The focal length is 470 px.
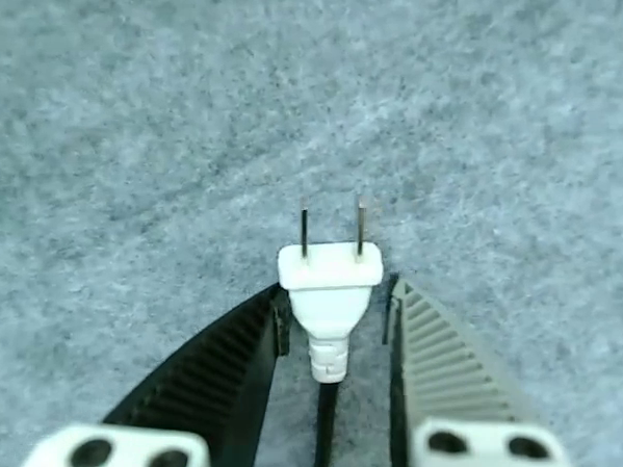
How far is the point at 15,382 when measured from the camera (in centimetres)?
13.3

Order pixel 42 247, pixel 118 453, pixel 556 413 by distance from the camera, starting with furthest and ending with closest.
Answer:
pixel 556 413, pixel 42 247, pixel 118 453

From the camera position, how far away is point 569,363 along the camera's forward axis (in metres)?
0.13

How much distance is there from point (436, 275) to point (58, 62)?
0.319 ft

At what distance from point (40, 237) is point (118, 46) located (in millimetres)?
50

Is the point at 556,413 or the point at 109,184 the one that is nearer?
the point at 109,184

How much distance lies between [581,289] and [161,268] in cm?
10.7

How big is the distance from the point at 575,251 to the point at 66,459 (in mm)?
115

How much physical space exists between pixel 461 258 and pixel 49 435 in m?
0.13

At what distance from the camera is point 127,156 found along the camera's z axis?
0.344 feet

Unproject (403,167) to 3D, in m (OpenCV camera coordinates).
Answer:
(0.021, -0.015, 0.106)

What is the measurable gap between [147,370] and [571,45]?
0.13 meters

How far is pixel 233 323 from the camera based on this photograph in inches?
4.23

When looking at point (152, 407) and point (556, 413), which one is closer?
point (152, 407)

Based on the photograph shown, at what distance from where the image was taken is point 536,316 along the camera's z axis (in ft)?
0.41

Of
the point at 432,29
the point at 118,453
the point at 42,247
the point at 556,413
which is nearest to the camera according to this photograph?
the point at 118,453

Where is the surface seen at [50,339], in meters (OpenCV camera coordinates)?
(-0.070, 0.028, 0.127)

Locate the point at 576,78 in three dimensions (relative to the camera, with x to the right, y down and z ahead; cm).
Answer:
(5.5, -3.2, 9.7)

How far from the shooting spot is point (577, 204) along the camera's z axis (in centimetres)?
11.0

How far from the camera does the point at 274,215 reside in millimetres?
111

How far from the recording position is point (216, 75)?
0.10 m

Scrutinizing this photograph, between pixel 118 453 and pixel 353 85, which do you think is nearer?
pixel 118 453

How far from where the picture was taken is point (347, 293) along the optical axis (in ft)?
0.36
